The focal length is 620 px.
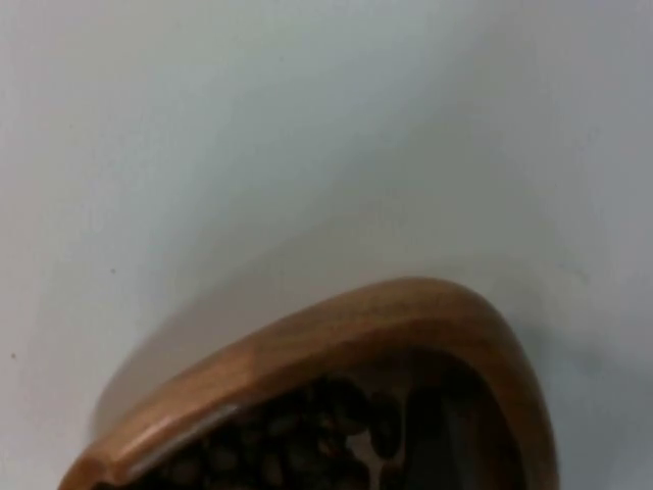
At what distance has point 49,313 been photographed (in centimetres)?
13.1

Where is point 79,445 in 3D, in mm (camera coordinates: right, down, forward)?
(-54, 40, 137)

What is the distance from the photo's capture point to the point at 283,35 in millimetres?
123

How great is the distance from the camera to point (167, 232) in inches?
5.07

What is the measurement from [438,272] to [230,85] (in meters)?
0.058

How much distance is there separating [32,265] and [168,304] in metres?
0.029

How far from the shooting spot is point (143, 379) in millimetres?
134

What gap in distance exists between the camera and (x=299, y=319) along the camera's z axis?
11.3 centimetres

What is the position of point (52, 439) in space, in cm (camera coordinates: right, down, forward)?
(-5.9, 3.8, 13.6)

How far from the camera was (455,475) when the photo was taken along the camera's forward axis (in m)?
0.086

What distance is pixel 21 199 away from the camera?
126mm

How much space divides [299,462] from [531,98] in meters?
0.087

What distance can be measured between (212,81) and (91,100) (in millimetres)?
24

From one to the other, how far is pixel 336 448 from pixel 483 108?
2.97 inches

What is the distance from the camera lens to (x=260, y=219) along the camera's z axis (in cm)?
12.9

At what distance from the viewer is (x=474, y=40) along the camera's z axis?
12.4 cm

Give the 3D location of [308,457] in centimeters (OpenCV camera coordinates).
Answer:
(-0.3, 4.0, 12.6)
